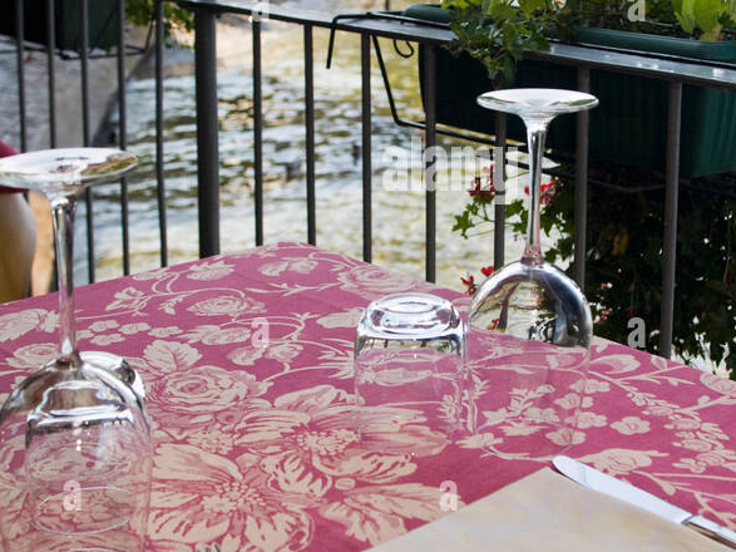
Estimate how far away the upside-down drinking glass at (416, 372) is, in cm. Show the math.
Endpoints: (410, 291), (410, 453)
Actual size ≈ 12.5 cm
Size in the image = 453 - 291 = 162 px
Focal length ≈ 1310 px
Distance from the camera = focal length × actual size / size in the image = 1310 × 12.5 / 162 = 101.1 cm
